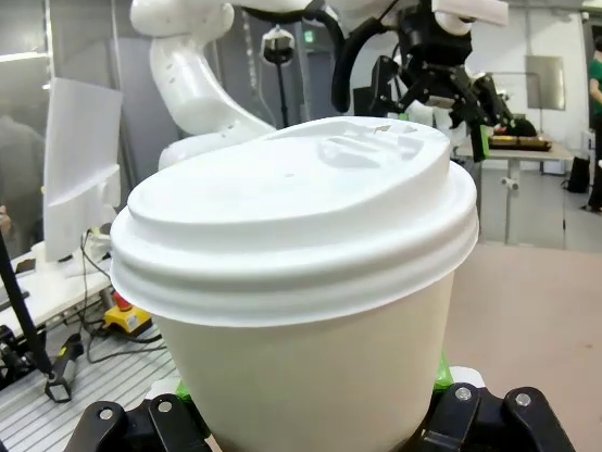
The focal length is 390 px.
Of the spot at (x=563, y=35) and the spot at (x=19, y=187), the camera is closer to the spot at (x=19, y=187).
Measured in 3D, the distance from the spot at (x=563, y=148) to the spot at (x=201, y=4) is 1.98 m.
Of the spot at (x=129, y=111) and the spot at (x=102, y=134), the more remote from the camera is the spot at (x=129, y=111).
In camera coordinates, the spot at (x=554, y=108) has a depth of 4.88 m.
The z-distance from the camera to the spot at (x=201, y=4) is 0.66 m.
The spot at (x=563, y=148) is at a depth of 1.80 m.
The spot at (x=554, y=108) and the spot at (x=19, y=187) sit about 6.50 m from each other.
